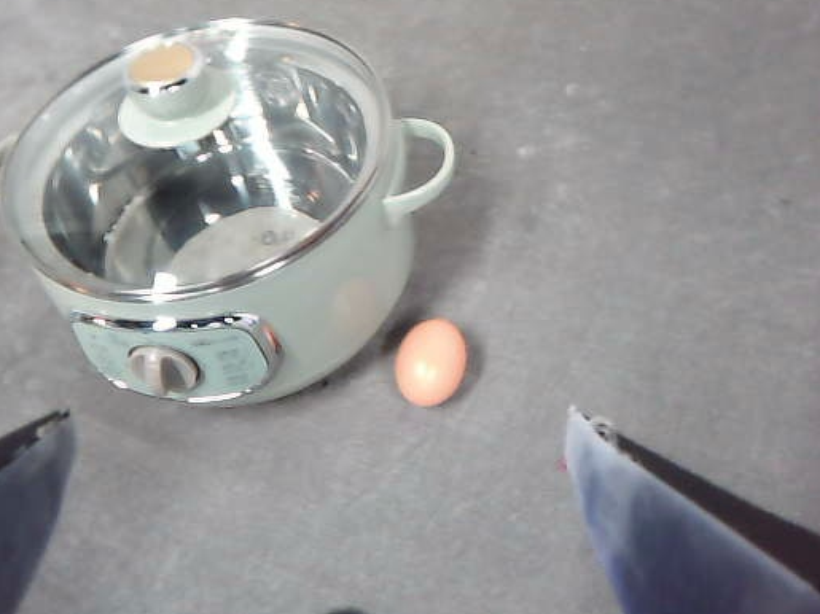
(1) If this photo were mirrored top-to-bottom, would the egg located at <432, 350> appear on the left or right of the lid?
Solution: right
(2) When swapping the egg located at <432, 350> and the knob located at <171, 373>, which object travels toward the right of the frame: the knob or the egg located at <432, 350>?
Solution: the knob
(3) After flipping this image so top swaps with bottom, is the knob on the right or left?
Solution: left
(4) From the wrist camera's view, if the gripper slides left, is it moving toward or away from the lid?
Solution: toward
